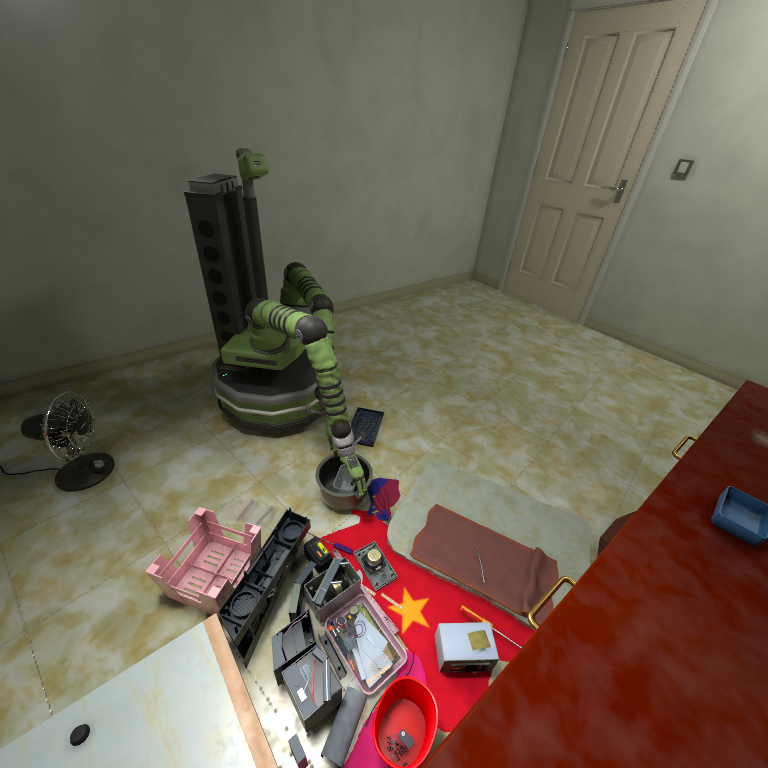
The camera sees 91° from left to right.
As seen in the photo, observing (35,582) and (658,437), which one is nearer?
(35,582)

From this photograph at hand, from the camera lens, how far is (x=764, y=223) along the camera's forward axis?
7.131 feet

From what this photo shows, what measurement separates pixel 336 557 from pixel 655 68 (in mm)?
3346

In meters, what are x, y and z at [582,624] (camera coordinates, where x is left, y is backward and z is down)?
(-0.283, -0.534, 0.343)

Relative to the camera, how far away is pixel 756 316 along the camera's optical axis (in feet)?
7.630

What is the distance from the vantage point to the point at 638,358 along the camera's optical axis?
277.1cm

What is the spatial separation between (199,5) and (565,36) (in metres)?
2.417

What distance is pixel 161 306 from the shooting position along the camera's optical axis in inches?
87.07

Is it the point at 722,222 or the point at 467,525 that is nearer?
the point at 467,525

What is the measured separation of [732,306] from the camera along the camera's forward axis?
2.398 metres

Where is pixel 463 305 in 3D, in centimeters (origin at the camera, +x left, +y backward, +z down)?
(-71.3, -335.6, -70.4)

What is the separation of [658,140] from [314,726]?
3.464 m

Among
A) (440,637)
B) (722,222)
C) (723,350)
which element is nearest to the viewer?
(440,637)

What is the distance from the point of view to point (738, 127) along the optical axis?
2.134 m

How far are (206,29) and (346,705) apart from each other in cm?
272.5

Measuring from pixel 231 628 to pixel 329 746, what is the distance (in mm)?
385

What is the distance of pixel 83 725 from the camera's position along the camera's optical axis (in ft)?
2.718

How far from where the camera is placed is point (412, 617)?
1.228 meters

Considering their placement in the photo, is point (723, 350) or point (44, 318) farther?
point (723, 350)

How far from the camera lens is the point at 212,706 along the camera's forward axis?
881 mm

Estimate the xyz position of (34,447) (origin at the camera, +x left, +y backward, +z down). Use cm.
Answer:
(159.0, -170.2, 28.9)

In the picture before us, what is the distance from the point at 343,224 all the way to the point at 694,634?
2.734 m

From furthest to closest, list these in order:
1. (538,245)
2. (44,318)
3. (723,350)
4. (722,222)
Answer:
(538,245) > (723,350) > (722,222) > (44,318)
